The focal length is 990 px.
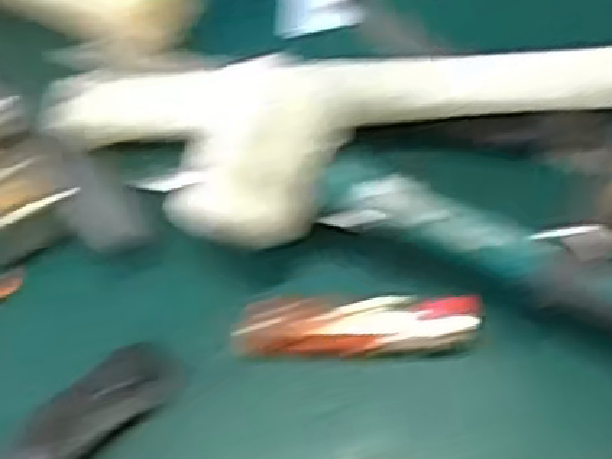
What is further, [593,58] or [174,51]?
[174,51]

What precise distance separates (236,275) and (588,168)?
0.163 metres

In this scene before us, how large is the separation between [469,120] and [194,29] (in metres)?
0.165

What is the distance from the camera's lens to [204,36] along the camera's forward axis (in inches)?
20.67

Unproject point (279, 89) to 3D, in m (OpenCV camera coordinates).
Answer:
(-0.011, -0.058, 0.416)

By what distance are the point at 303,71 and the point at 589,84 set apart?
0.129m

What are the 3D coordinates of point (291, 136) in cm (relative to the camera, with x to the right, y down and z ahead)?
(-0.6, -3.8, 41.3)

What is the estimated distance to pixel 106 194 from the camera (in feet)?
1.457

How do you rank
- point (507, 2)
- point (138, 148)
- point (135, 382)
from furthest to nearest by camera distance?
point (507, 2) > point (138, 148) > point (135, 382)

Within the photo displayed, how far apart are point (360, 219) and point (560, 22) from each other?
160 millimetres

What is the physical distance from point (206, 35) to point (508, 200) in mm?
190

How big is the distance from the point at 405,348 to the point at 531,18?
19.6 cm

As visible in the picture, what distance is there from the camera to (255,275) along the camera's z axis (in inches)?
16.93

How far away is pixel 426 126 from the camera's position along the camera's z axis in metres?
0.445

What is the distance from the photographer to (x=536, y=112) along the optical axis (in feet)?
1.449

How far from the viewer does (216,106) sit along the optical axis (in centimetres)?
42.8

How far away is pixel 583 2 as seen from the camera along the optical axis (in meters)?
0.490

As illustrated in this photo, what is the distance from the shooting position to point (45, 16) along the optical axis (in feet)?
1.677

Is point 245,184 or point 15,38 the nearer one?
point 245,184

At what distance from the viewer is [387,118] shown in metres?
0.433

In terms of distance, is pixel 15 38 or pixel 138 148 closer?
pixel 138 148

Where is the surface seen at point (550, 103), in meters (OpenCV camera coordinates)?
(0.110, -0.057, 0.439)

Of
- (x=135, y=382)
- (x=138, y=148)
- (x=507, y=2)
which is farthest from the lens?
(x=507, y=2)
